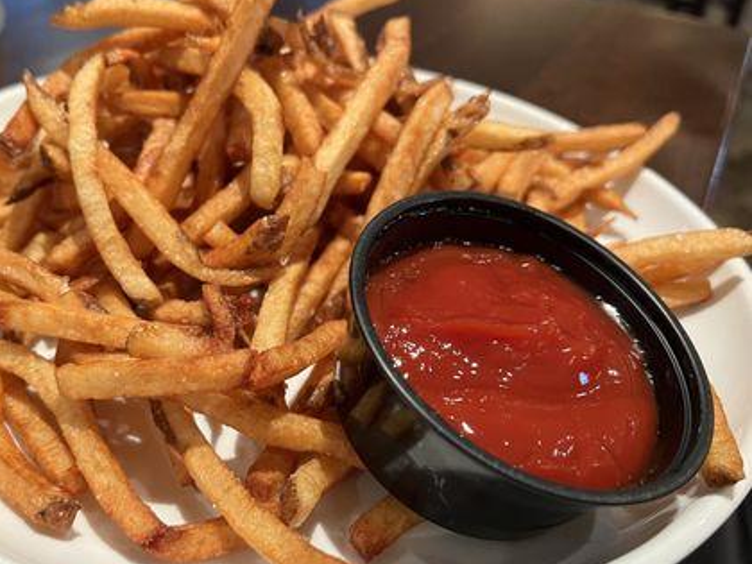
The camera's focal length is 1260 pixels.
**Question:** Estimate how far from the lens the french fry seen at <101, 461> is. In cm, please.
**Answer:** 22.9 centimeters

**Question:** Estimate how far from the lens the golden fry seen at <380, 527> is. In cm, please.
**Answer:** 23.0 centimeters

**Question:** Estimate how far from the lens the black ramekin is. In cm, please.
**Answer:** 21.5 centimeters

**Question:** Estimate how far from the lens the surface at <138, 367> is. In cm, please.
**Answer:** 22.2 centimeters

**Question:** Estimate how far from the lens the surface at <604, 412> is. In cm, please.
**Answer:** 22.7 centimeters

**Question:** Estimate how far from the lens the surface at <681, 427> is. In cm, please.
**Answer:** 22.9 centimeters

**Question:** Distance between the black ramekin seen at <453, 457> and the golden fry seen at <380, 527> please
In cm, please.
**Answer:** 2.3 centimeters

